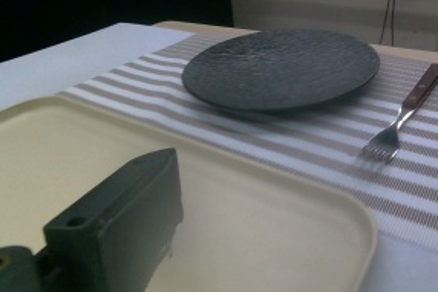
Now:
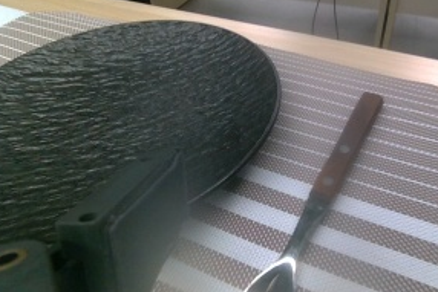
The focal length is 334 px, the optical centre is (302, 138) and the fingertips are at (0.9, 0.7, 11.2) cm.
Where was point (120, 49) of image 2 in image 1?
[272, 41]
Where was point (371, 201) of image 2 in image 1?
out of view
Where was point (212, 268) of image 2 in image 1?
[347, 132]
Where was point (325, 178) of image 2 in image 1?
[411, 96]
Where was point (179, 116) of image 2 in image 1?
[317, 68]
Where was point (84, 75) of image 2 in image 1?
[253, 54]
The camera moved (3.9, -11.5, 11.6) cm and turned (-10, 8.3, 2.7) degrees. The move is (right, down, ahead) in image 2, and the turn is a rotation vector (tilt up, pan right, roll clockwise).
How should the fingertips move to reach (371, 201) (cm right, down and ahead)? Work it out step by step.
In image 1: out of view, so can't triangulate
Depth ≈ 18.4 cm
Right of the camera = (x - centre x) * depth / focal length = (371 - 302) * 18.4 / 334 = 3.8 cm
Down from the camera = (y - centre y) * depth / focal length = (201 - 138) * 18.4 / 334 = 3.5 cm
From the fingertips = (right, down, depth) - fingertips = (3.8, 3.5, 18.4) - (0.9, 0.7, 11.2) = (2.9, 2.8, 7.2) cm
Would closing now pinch that exact spot? no
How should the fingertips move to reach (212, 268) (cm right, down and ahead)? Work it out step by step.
In image 1: (347, 132)
Lens distortion: small
Without the rotation = (347, 132) rotated by (10, -8.3, -2.7) degrees = (297, 72)
Parallax in y = 72 - 268 = -196 px
Pixels from centre = 72 - 138 = -66 px
Depth = (focal length * move down - pixels from centre * move ahead) / parallax = (334 * (-11.5) - (-66) * 11.6) / (-196) = (-3841 - (-765.6)) / (-196) = -3075.4 / (-196) = 15.7 cm
Right of the camera = (x - centre x) * depth / focal length = (212 - 302) * 15.7 / 334 = -4.2 cm
Down from the camera = (y - centre y) * depth / focal length = (268 - 138) * 15.7 / 334 = 6.1 cm
From the fingertips = (right, down, depth) - fingertips = (-4.2, 6.1, 15.7) - (0.9, 0.7, 11.2) = (-5.1, 5.4, 4.5) cm
Would closing now pinch that exact spot? no
